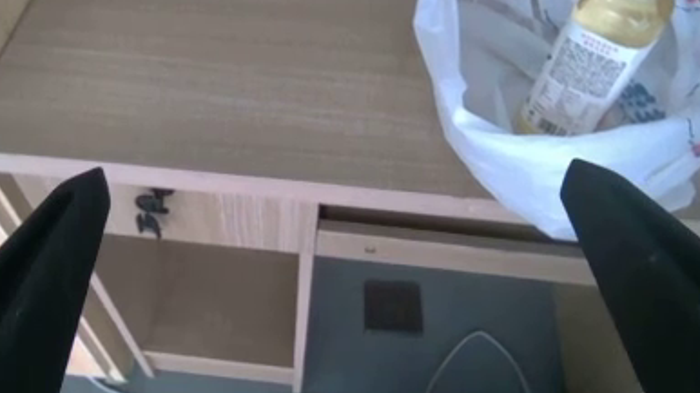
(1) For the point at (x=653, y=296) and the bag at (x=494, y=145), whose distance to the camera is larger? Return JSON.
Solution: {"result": "bag at (x=494, y=145)"}
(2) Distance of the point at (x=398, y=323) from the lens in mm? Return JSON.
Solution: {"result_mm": 1186}
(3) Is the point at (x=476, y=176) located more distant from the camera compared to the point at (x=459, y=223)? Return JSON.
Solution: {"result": false}
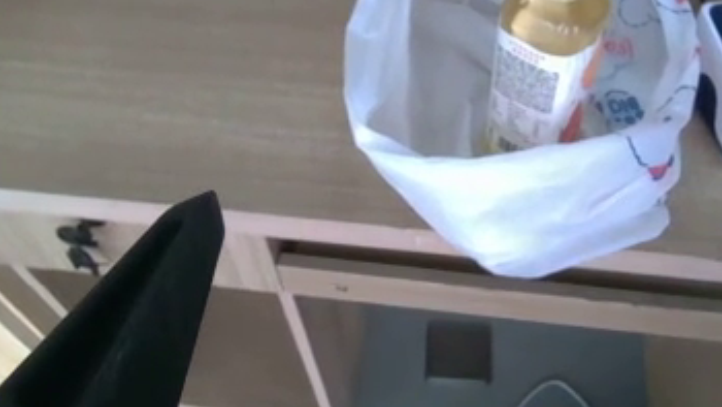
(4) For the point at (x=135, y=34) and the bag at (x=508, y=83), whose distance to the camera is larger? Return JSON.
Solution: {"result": "point at (x=135, y=34)"}
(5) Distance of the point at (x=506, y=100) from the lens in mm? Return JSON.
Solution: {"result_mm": 464}
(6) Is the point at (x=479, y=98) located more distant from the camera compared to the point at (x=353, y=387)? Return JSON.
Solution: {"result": false}
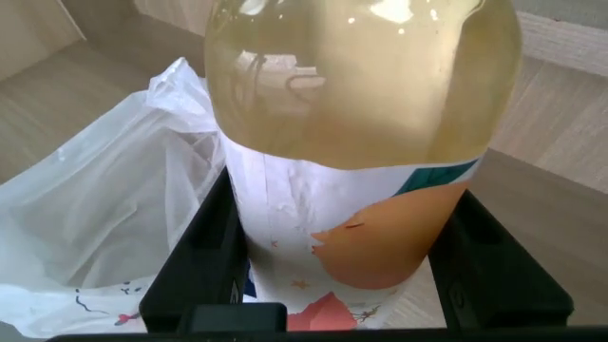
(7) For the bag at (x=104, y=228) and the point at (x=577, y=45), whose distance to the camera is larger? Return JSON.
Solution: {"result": "bag at (x=104, y=228)"}
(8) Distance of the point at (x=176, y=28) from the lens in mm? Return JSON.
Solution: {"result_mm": 702}
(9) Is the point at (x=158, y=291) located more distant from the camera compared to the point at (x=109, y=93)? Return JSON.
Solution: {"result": false}
